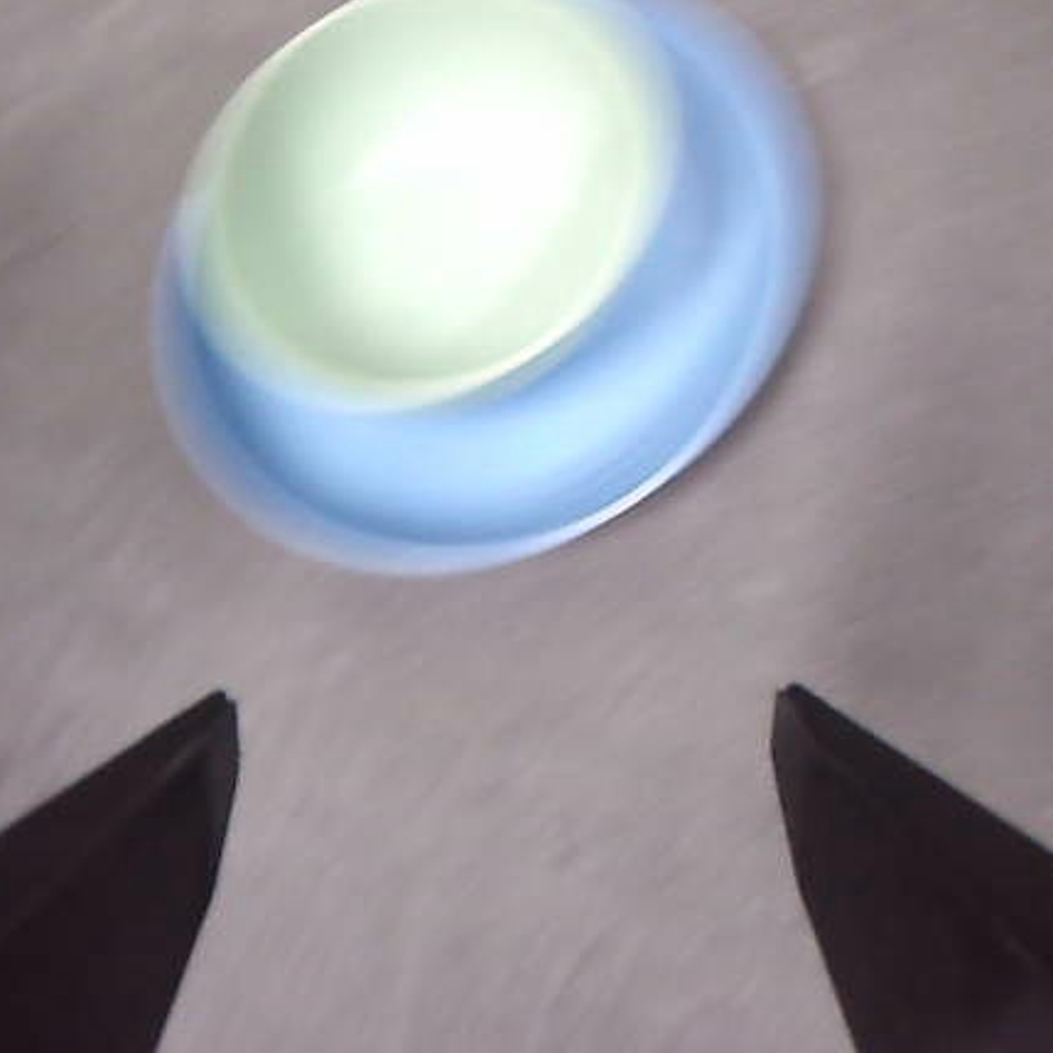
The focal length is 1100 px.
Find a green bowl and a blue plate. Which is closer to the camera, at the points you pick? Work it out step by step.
Green bowl: at (428, 187), depth ≈ 38.8 cm
Blue plate: at (489, 477), depth ≈ 34.4 cm
Depths: 34.4 < 38.8
Closer to the camera: blue plate
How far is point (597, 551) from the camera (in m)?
0.333
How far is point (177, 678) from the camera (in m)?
0.346
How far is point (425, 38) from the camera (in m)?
0.362
